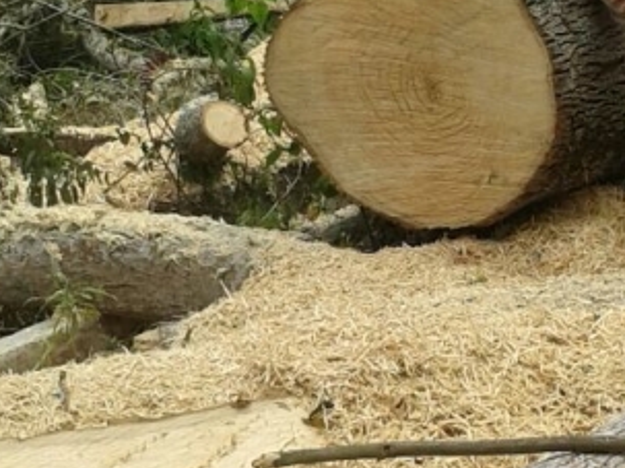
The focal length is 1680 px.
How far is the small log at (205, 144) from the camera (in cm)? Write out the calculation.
Edge pixels: (209, 97), (209, 179)
Actual span ≈ 25.8 cm
Span in the image = 179 - 97 = 82 px
Depth = focal length × actual span / span in the image = 1680 × 25.8 / 82 = 528.6 cm
